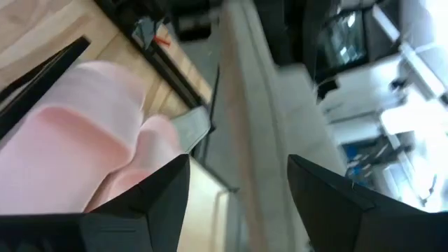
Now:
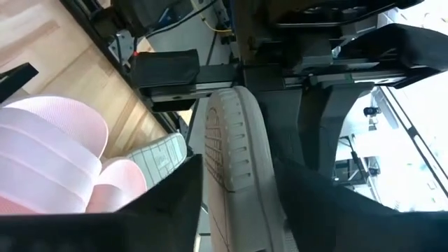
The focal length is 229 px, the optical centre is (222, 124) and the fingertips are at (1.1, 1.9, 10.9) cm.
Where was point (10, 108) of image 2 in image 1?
[76, 68]
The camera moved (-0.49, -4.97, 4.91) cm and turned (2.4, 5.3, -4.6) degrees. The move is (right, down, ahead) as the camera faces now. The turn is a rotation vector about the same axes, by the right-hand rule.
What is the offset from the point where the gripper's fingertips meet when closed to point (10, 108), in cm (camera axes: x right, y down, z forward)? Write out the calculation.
Same point in image 1: (76, 68)
Lens distortion: small
Corrected for the turn = (76, 68) rotated by (-2.4, -5.3, 4.6) degrees = (51, 62)
Parallax in y = 62 - 108 = -46 px
Pixels from centre = 62 - 124 = -62 px
Depth = (focal length * move down - pixels from centre * move ahead) / parallax = (229 * (-4.97) - (-62) * 4.91) / (-46) = (-1138.13 - (-304.42)) / (-46) = -833.71 / (-46) = 18.1 cm
Right of the camera ~ -16.9 cm
Down from the camera ~ -1.3 cm
From the fingertips = (right, down, depth) - fingertips = (-16.9, -1.3, 18.1) - (1.1, 1.9, 10.9) = (-18.0, -3.2, 7.2) cm
Between the fingers? no
